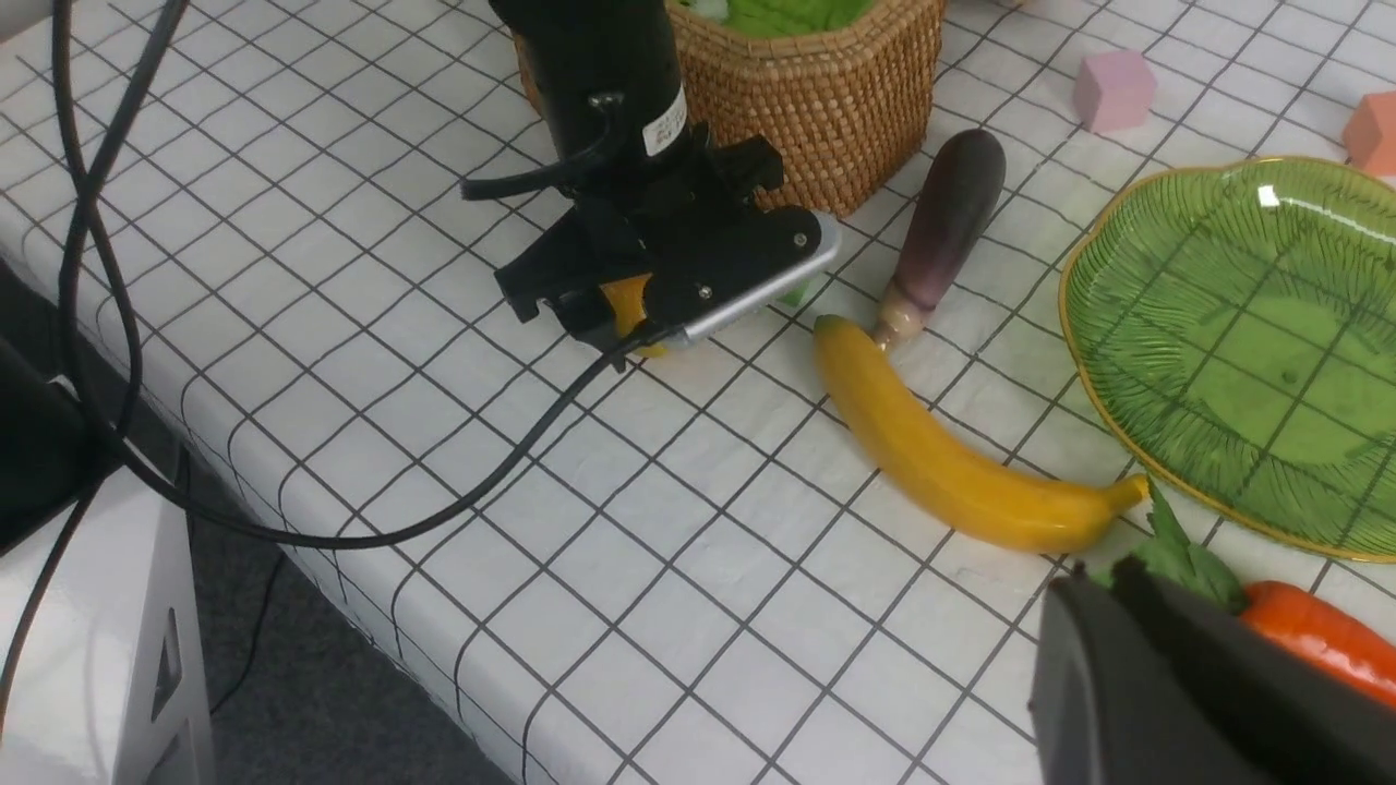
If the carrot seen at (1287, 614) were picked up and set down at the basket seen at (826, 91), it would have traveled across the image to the left.
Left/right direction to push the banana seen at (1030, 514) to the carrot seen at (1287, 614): right.
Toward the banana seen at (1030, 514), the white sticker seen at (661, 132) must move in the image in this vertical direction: down.
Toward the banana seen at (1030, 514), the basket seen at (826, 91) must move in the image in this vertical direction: down.
